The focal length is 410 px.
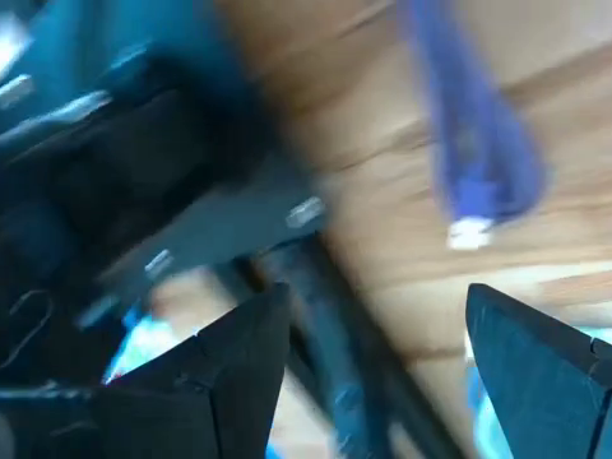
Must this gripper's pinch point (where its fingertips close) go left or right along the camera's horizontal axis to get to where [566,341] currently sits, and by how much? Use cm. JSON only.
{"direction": "right", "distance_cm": 2.7}

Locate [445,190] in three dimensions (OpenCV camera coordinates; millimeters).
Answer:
(56, -15, 161)

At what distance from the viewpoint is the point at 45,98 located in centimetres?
17.7

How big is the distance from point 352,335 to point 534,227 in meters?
0.104

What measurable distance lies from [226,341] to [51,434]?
0.115 ft

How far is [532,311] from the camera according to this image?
0.268ft

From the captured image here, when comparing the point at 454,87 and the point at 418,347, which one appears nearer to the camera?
the point at 454,87

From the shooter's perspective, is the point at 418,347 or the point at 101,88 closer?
the point at 101,88

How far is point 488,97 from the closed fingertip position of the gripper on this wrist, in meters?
0.085

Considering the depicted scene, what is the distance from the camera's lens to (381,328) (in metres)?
0.234

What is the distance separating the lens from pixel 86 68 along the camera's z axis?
0.551 ft

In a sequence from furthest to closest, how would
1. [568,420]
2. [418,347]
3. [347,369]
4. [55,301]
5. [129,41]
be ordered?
[418,347], [347,369], [129,41], [55,301], [568,420]

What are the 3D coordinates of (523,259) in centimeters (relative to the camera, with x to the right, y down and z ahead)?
(9.4, 1.3, 17.1)

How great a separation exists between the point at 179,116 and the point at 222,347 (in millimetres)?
115

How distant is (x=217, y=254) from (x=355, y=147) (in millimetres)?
88

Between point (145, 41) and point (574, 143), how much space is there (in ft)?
0.522

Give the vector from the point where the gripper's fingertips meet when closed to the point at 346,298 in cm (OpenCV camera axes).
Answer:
(0.3, 1.7, 10.9)

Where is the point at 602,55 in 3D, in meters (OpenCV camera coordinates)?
(0.091, -0.054, 0.119)

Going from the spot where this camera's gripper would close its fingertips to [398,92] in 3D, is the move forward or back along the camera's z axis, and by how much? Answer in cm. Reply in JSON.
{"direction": "forward", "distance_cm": 4.4}

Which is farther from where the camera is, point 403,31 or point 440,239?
point 440,239

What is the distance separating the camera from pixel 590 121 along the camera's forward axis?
0.429 ft

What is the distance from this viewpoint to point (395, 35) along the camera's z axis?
0.140 metres

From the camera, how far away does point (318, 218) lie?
0.568 feet

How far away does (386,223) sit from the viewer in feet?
0.620

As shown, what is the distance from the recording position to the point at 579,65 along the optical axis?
124 millimetres

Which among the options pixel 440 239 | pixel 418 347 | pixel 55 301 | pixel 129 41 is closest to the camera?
pixel 55 301

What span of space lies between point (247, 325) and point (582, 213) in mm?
139
